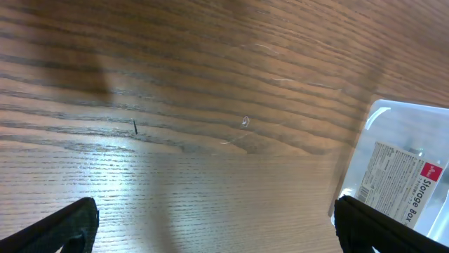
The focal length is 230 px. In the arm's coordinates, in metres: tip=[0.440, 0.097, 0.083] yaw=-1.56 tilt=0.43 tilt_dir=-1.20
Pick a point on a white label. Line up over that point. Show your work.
White label: pixel (401, 178)
Spot straight below the gripper: (177, 136)
Gap right in the image ≈ 0.186 m
Gap up in the image ≈ -0.044 m
Image right, in the arm's axes = (cos(yaw), sin(yaw)) = (cos(-1.56), sin(-1.56)) = (0.011, -1.000)
Image up, in the arm's axes = (-sin(yaw), cos(yaw)) = (1.000, 0.011)
Move = gap right · image right + gap up · image up = 0.186 · (0.011, -1.000) + (-0.044) · (1.000, 0.011) = (-0.042, -0.186) m
Goal = tip + move = (0.440, 0.097) + (-0.042, -0.186) = (0.398, -0.089) m
Length of the move = √((-0.042)² + (-0.186)²) = 0.191 m
Lined up already (within 0.02 m)? 0.191 ≥ 0.02, so no
